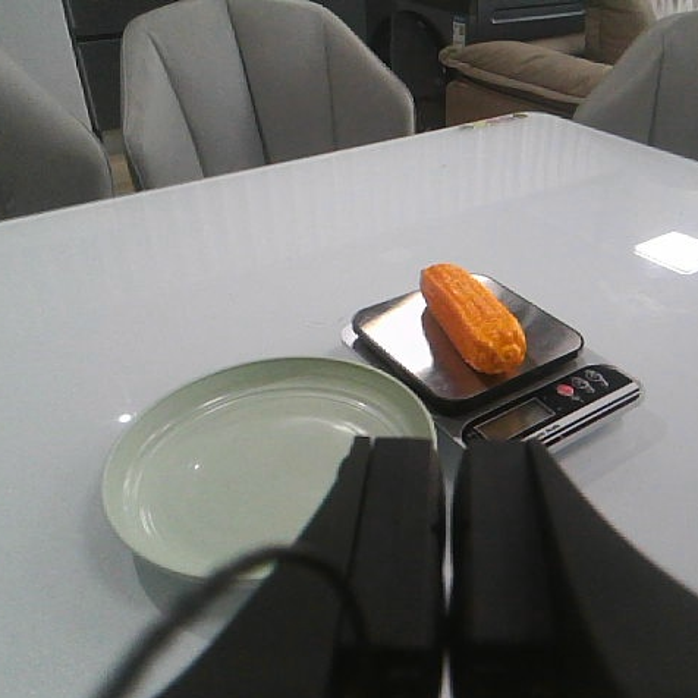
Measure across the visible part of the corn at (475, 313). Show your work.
True size ≈ 4.4 cm
Edge pixels: (447, 336), (495, 298)
Size in pixels = sqrt((495 - 447)^2 + (336 - 298)^2) = 61 px
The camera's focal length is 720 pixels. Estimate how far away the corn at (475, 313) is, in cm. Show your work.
Depth = focal length * true size / size in pixels = 720 * 4.4 / 61 = 51.9 cm
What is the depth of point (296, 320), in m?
0.630
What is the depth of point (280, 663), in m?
0.064
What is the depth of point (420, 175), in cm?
93.8
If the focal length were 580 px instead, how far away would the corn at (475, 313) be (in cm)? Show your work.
Depth = focal length * true size / size in pixels = 580 * 4.4 / 61 = 41.8 cm
